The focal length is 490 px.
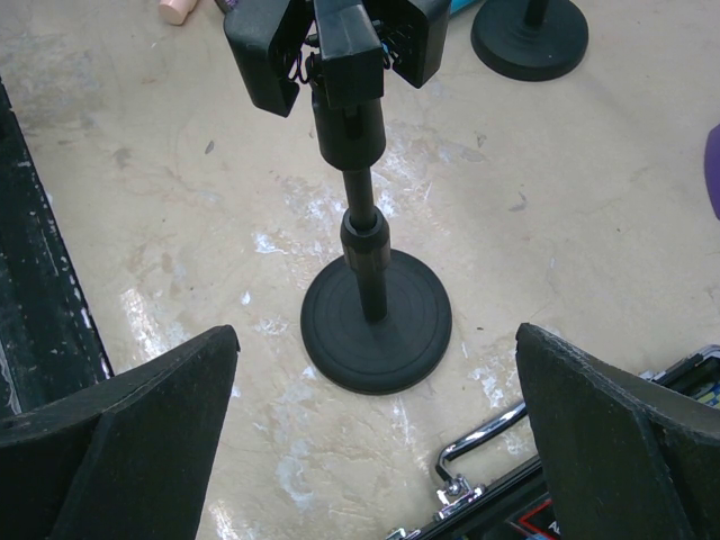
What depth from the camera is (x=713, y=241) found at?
1.216 feet

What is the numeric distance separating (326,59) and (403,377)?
26.0 centimetres

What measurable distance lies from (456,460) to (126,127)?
15.72 inches

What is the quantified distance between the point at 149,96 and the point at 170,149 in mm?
69

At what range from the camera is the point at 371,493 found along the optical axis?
0.316 m

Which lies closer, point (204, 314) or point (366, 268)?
point (366, 268)

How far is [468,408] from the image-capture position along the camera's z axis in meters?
0.333

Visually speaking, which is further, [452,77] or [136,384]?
[452,77]

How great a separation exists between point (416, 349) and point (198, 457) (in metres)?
0.235

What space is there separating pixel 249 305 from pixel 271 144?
150mm

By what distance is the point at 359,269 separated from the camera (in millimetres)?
253

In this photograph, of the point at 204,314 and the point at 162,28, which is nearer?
the point at 204,314

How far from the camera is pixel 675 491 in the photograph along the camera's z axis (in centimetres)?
7.0

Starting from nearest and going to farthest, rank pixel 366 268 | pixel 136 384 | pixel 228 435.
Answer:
pixel 136 384 < pixel 366 268 < pixel 228 435

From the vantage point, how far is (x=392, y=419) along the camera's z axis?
33.3 cm

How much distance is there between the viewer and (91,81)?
0.479 metres

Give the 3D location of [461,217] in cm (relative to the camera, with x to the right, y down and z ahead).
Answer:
(8.3, -4.2, 39.3)

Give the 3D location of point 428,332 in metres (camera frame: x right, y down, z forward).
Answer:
(0.049, 0.044, 0.345)

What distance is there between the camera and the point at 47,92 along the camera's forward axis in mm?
476

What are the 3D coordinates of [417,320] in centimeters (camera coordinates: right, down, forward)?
(4.2, 3.6, 34.9)

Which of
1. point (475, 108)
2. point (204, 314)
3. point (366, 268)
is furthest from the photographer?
point (475, 108)

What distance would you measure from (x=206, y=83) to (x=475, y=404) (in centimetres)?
37.5

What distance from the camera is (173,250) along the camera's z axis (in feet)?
1.306
